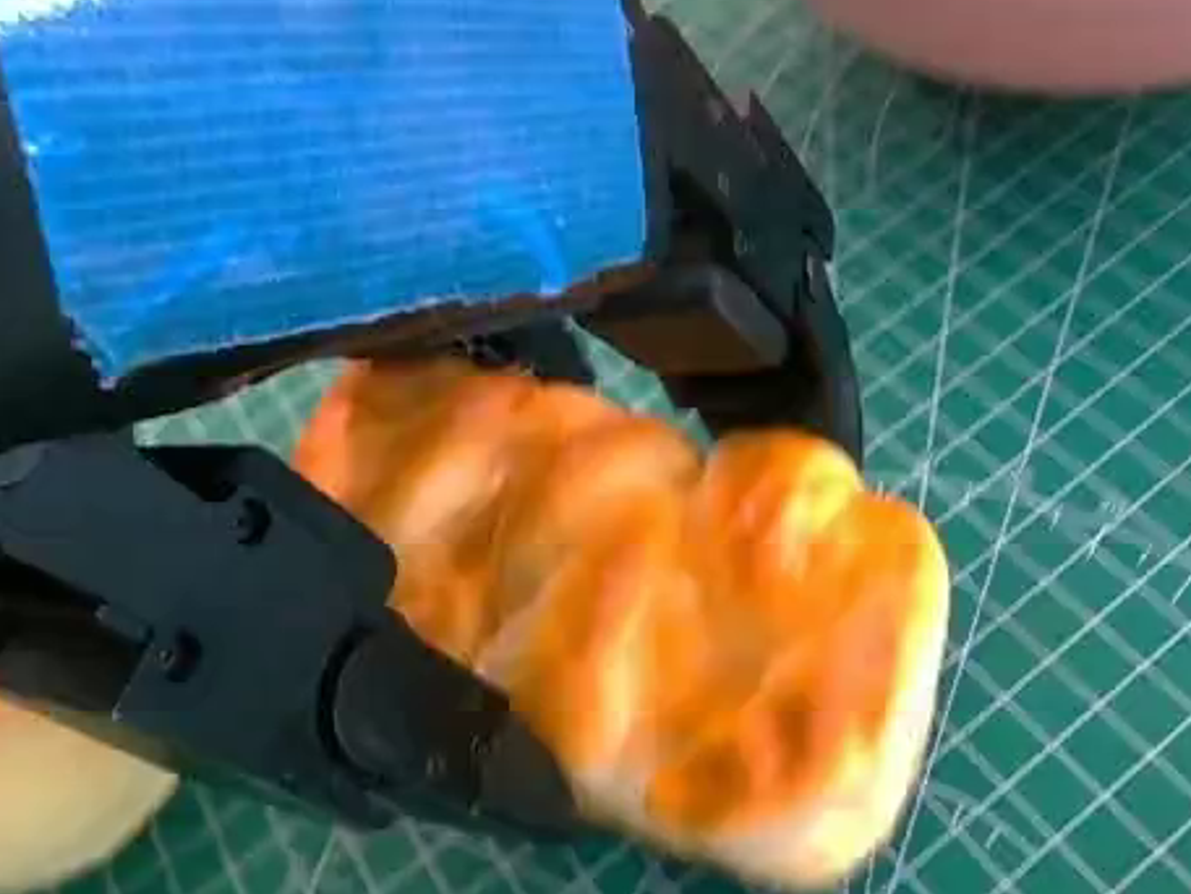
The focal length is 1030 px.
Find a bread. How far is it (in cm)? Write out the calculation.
Pixel: (716, 628)
Endpoints: (572, 783), (649, 420)
Size in the image = √((649 - 572)² + (783 - 420)²) = 371 px
Actual size ≈ 4.6 cm
Distance from the camera = focal length × actual size / size in the image = 1030 × 4.6 / 371 = 12.8 cm
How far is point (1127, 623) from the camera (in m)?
0.16
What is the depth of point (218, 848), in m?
0.17
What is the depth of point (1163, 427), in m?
0.18
